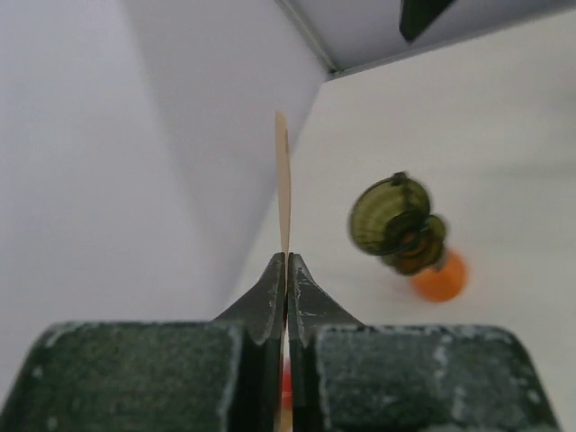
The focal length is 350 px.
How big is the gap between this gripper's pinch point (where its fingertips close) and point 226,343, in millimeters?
115

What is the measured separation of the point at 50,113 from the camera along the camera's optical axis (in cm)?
57.0

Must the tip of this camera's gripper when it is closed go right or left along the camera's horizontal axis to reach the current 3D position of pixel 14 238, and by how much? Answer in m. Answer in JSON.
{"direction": "left", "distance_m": 0.432}

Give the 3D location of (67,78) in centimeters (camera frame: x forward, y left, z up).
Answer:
(58.5, 37.5, 23.5)

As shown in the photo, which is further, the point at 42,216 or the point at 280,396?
the point at 42,216

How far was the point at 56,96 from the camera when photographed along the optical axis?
0.574m

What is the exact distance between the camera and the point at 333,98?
96.6 centimetres

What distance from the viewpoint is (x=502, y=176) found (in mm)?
564

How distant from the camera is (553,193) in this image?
505 millimetres

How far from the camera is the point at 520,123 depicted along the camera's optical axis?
58.9 centimetres

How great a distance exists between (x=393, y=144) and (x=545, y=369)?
18.84 inches

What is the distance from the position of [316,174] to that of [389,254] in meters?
0.493

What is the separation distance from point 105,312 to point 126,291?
51 millimetres

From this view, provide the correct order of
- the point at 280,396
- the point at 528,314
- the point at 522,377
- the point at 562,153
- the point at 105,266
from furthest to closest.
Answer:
the point at 105,266
the point at 562,153
the point at 528,314
the point at 280,396
the point at 522,377

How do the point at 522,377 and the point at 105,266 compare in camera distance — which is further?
the point at 105,266

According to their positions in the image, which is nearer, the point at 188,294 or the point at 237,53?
the point at 188,294

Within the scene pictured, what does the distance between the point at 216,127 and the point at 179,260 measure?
31.0 cm

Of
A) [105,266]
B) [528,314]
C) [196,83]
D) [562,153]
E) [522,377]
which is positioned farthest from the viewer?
[196,83]

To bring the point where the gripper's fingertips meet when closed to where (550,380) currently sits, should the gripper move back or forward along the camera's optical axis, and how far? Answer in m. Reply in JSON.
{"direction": "forward", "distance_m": 0.260}

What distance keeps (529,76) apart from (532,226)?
302 millimetres

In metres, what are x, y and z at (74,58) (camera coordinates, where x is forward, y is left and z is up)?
(0.590, 0.368, 0.272)

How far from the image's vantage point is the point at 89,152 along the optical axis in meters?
0.617

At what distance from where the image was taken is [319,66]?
104.6 cm

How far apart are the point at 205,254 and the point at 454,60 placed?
69.4cm

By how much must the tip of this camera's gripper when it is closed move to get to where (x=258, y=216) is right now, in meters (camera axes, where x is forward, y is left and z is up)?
(0.755, 0.081, 0.023)

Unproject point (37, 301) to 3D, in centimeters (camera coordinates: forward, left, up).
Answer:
(57.3, 41.8, -13.6)

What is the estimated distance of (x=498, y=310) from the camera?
476 mm
